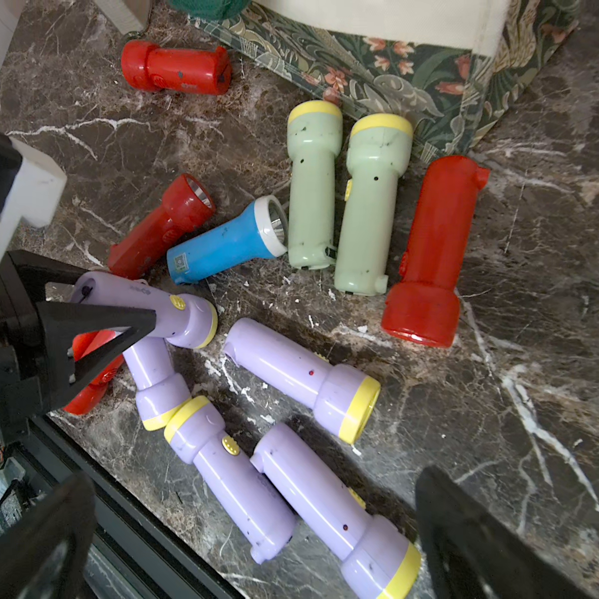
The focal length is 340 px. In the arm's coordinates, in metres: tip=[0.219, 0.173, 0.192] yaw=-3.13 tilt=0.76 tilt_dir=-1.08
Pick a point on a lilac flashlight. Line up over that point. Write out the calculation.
Lilac flashlight: pixel (337, 390)
Where the gripper would land: (340, 421)
Offset right in the image ≈ -0.002 m
Offset up in the image ≈ 0.018 m
Image right, in the arm's axes = (cos(yaw), sin(yaw)) = (cos(-3.13), sin(-3.13)) = (-1.000, -0.012)
Image up, in the arm's axes = (-sin(yaw), cos(yaw)) = (0.012, -1.000)
Move = offset right × image right + offset up × image up = -0.002 × (-1.000, -0.012) + 0.018 × (0.012, -1.000) = (0.002, -0.018) m
Target = tip + move = (0.219, 0.173) + (0.002, -0.018) = (0.221, 0.155) m
Distance to move = √(0.002² + (-0.018)²) = 0.018 m
Already lined up (within 0.02 m)? 0.018 < 0.02, so yes
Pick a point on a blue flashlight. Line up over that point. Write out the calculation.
Blue flashlight: pixel (250, 238)
Where the gripper would land: (340, 421)
Offset right in the image ≈ -0.067 m
Offset up in the image ≈ 0.127 m
Image right, in the arm's axes = (cos(yaw), sin(yaw)) = (cos(-3.13), sin(-3.13)) = (-1.000, -0.012)
Image up, in the arm's axes = (-sin(yaw), cos(yaw)) = (0.012, -1.000)
Move = offset right × image right + offset up × image up = -0.067 × (-1.000, -0.012) + 0.127 × (0.012, -1.000) = (0.069, -0.126) m
Target = tip + move = (0.219, 0.173) + (0.069, -0.126) = (0.288, 0.047) m
Distance to move = √(0.069² + (-0.126)²) = 0.144 m
Already lined up (within 0.02 m)? 0.144 ≥ 0.02, so no
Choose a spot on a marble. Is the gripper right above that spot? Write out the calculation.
Marble: pixel (573, 413)
Where the gripper would land: (340, 421)
Offset right in the image ≈ 0.136 m
Offset up in the image ≈ 0.007 m
Image right, in the arm's axes = (cos(yaw), sin(yaw)) = (cos(-3.13), sin(-3.13)) = (-1.000, -0.012)
Image up, in the arm's axes = (-sin(yaw), cos(yaw)) = (0.012, -1.000)
Move = offset right × image right + offset up × image up = 0.136 × (-1.000, -0.012) + 0.007 × (0.012, -1.000) = (-0.136, -0.009) m
Target = tip + move = (0.219, 0.173) + (-0.136, -0.009) = (0.083, 0.164) m
Distance to move = √((-0.136)² + (-0.009)²) = 0.136 m
Lined up (within 0.02 m)? 0.136 ≥ 0.02, so no
